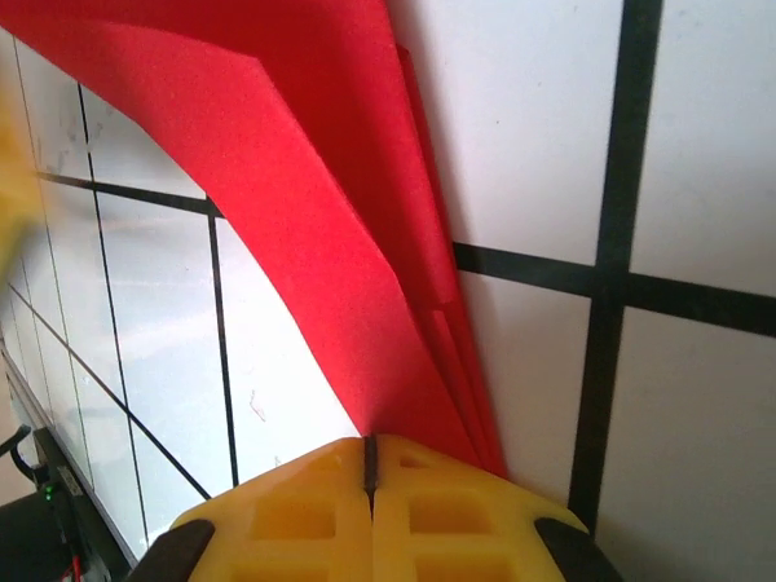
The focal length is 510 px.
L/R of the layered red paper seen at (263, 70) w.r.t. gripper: left
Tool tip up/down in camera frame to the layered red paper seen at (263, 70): up
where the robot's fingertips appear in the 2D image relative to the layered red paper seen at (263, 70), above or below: below
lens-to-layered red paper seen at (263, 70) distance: 82 mm
